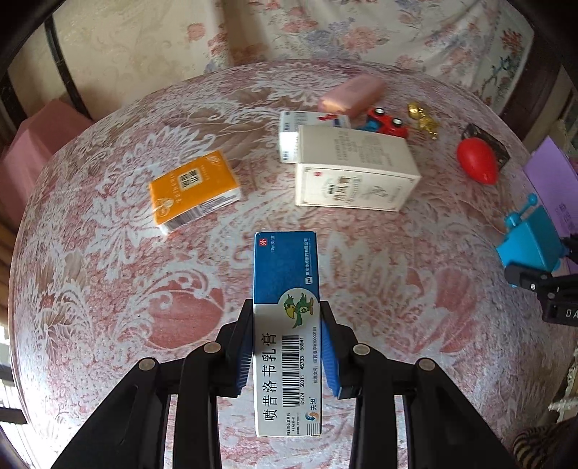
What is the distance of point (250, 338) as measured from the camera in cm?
9.5

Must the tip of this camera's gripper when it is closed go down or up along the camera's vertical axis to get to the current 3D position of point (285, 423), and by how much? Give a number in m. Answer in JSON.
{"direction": "down", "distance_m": 0.050}

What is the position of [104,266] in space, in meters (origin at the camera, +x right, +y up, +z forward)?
(-0.181, -0.017, 0.167)

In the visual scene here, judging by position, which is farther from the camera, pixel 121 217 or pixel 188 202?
pixel 121 217

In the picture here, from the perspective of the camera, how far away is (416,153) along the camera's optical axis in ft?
0.727

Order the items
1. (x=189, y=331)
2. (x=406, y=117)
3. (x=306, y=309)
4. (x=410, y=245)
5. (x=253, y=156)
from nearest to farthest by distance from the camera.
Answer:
(x=306, y=309)
(x=189, y=331)
(x=410, y=245)
(x=253, y=156)
(x=406, y=117)

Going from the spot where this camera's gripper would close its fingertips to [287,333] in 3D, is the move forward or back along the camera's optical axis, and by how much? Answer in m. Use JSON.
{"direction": "back", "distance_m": 0.031}

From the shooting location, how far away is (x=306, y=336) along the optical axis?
0.099 metres

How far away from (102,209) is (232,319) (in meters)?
0.209

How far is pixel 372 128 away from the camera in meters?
0.221

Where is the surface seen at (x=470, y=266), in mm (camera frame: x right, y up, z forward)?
(178, -16, 159)

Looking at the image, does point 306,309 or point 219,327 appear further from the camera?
point 219,327

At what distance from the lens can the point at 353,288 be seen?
0.526ft

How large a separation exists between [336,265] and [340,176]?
6.8 cm

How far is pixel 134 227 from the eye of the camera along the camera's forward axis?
0.605ft

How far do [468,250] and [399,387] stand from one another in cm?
18.2

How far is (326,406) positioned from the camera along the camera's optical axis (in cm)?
12.3

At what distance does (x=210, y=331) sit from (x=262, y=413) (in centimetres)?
7.9

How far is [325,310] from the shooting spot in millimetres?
103

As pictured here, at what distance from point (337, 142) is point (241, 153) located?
0.112 metres

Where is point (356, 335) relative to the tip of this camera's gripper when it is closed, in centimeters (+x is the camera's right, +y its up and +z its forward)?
(5.1, -2.7, 1.4)

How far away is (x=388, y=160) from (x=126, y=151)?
327 millimetres

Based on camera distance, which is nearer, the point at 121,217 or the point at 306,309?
the point at 306,309

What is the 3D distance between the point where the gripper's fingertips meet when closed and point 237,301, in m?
0.045

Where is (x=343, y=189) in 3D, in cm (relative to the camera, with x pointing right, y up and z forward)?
(4.5, 4.7, 16.8)

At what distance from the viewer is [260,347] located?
98 mm

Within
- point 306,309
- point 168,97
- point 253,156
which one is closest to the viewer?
point 306,309
